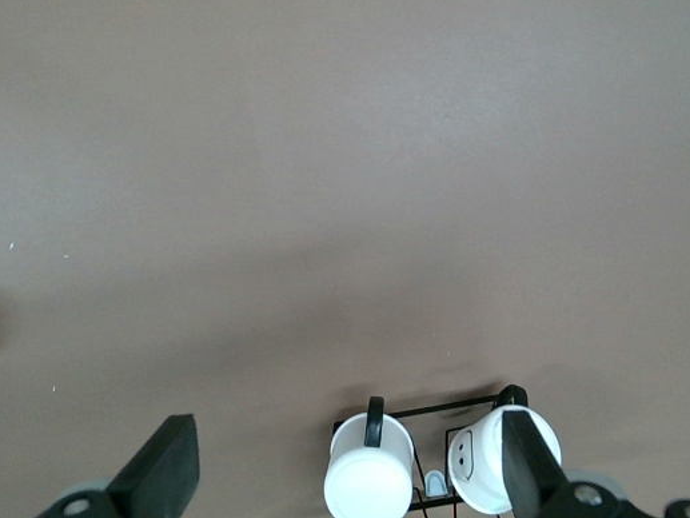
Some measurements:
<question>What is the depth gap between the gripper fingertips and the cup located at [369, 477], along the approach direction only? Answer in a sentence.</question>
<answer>The fingertips would come level with the cup located at [369, 477] after a forward move of 317 mm.</answer>
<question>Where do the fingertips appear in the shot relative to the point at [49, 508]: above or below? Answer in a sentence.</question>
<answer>In the shot, the fingertips are above the point at [49, 508].</answer>
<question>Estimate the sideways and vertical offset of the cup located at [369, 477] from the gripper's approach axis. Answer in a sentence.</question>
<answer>It's 2 mm to the left and 218 mm down in the gripper's frame.</answer>
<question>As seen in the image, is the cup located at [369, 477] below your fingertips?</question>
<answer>Yes.</answer>
